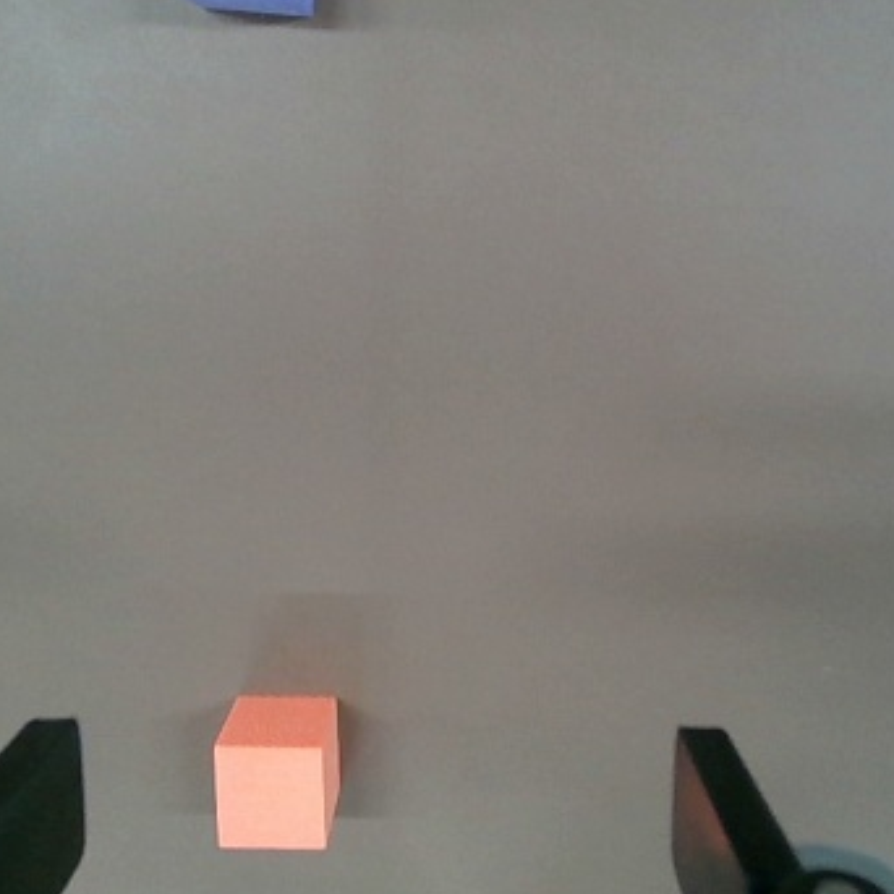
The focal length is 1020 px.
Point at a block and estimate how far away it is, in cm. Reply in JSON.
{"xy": [275, 751], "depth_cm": 55.3}
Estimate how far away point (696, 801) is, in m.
0.134
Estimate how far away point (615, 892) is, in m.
0.630
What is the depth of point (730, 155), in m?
0.542
